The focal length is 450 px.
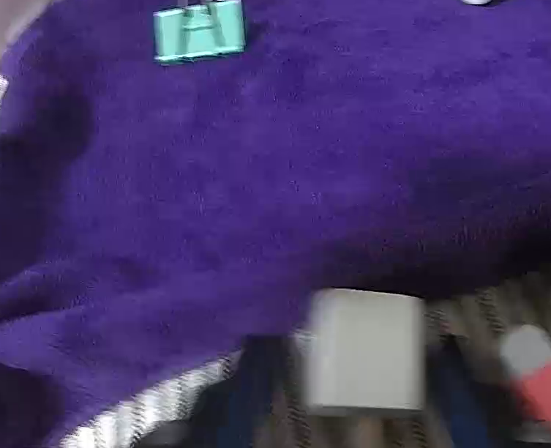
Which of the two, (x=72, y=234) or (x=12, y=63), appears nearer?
(x=72, y=234)

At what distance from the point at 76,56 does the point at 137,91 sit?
52mm

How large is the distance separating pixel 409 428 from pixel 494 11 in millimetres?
215

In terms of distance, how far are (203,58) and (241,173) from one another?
7.9cm

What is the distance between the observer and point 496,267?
116 mm

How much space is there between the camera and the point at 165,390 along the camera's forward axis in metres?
0.13

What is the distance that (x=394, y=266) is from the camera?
0.10 m

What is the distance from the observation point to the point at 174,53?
205 mm

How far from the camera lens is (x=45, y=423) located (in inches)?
4.57

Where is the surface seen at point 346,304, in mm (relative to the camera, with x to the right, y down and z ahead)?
(17, 19, 104)

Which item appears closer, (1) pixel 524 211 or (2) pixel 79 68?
(1) pixel 524 211

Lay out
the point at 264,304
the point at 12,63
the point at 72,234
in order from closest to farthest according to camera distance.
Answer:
the point at 264,304
the point at 72,234
the point at 12,63

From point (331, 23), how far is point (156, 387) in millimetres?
183

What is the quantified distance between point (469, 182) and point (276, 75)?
0.10m

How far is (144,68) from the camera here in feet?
0.69

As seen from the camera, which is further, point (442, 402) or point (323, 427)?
point (323, 427)

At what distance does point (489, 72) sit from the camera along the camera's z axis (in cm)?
17.7

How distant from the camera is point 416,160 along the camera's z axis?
0.15 metres

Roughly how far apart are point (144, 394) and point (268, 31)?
17.4 centimetres

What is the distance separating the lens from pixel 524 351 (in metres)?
0.10

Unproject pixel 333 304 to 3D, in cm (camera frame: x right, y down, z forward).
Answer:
(1.4, 1.9, 10.5)

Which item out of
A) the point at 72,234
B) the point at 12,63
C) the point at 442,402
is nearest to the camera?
the point at 442,402

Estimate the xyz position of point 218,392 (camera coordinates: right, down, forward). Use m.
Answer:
(-0.013, 0.035, 0.091)
